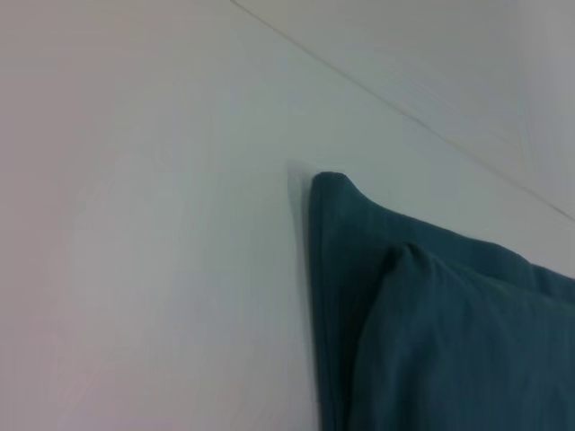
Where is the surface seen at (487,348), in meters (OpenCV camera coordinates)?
(0.092, 0.058, 0.248)

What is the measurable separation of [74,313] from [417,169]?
0.711ft

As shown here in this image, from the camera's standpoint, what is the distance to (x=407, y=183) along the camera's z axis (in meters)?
0.30

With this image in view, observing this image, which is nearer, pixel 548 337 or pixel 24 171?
pixel 24 171

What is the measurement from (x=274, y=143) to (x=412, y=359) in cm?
11.3

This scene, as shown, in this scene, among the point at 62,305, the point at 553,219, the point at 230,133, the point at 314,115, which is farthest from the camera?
the point at 553,219

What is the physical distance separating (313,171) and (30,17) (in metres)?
0.13

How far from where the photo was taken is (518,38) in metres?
0.55

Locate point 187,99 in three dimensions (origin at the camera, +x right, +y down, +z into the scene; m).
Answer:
(-0.040, -0.051, 0.235)

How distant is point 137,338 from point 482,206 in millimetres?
244

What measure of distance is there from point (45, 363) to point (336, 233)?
134mm

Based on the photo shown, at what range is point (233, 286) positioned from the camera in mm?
201

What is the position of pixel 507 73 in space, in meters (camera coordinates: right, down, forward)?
(0.197, -0.128, 0.484)

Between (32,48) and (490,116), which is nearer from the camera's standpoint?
(32,48)

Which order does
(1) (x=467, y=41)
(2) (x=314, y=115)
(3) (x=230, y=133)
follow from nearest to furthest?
(3) (x=230, y=133) < (2) (x=314, y=115) < (1) (x=467, y=41)

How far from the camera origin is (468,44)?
1.521ft

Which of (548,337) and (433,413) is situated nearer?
(433,413)

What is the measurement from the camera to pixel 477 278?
0.921 ft

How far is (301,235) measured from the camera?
23.5 centimetres

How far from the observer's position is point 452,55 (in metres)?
0.43

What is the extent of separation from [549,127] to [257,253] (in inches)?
14.60

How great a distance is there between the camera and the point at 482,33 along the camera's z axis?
0.50m

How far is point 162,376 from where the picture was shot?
169mm
